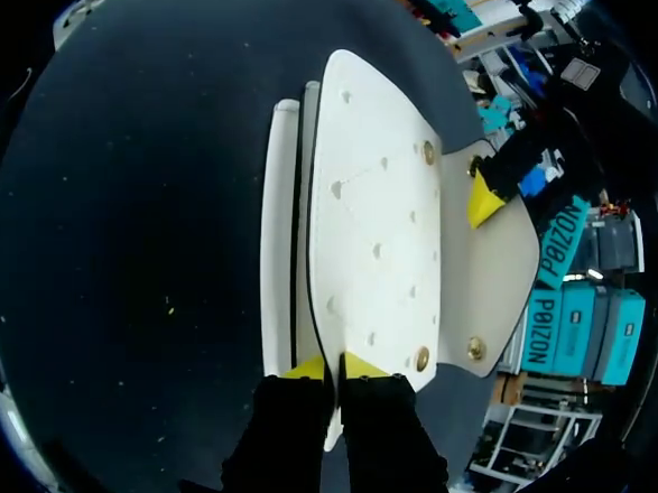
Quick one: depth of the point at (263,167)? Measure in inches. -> 5.2 in
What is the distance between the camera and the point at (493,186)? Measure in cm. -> 13.4 cm
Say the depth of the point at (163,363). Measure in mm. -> 89 mm
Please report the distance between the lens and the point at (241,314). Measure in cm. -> 11.8 cm
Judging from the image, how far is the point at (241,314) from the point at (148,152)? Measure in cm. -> 10.4 cm
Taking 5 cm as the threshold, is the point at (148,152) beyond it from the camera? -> yes
